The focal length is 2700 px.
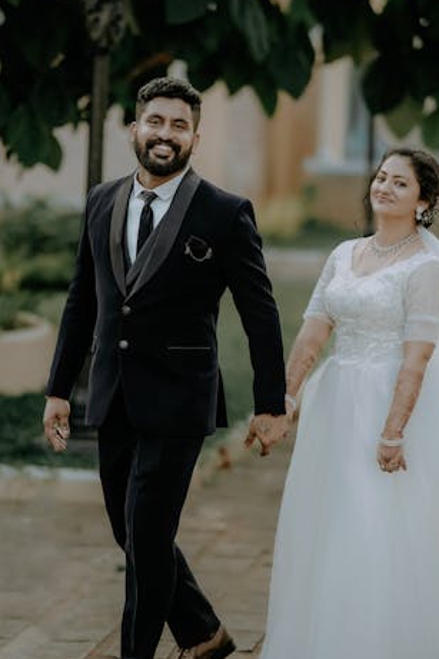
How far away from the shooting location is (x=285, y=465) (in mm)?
14498

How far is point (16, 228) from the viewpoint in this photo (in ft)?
92.2

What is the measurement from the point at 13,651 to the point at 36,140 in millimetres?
4590

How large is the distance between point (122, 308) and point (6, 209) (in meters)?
20.6

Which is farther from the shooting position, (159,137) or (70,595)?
(70,595)

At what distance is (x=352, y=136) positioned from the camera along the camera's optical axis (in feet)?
138

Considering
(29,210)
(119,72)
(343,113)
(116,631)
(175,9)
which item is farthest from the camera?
(343,113)

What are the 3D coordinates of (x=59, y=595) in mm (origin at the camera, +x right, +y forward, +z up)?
(-617, 10416, -1025)

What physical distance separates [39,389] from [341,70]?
2461 centimetres

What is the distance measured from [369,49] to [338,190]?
26508mm

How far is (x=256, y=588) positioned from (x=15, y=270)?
13178 mm

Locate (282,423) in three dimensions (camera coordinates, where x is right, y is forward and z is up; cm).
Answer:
(19, 796, -28)

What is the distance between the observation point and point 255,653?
30.3ft

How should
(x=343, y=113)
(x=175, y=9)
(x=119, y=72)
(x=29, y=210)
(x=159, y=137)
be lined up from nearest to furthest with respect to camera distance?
(x=159, y=137)
(x=175, y=9)
(x=119, y=72)
(x=29, y=210)
(x=343, y=113)

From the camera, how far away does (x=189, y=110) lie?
7811 millimetres

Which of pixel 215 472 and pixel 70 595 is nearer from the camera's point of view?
pixel 70 595

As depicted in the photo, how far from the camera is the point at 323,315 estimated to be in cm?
839

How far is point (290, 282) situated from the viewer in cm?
2948

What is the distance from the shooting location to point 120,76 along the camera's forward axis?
1527 centimetres

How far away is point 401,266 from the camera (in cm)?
811

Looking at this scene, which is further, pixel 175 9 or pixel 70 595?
pixel 175 9

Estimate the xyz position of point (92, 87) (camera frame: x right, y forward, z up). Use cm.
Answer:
(-64, 1362, 122)

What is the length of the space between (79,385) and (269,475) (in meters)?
1.12
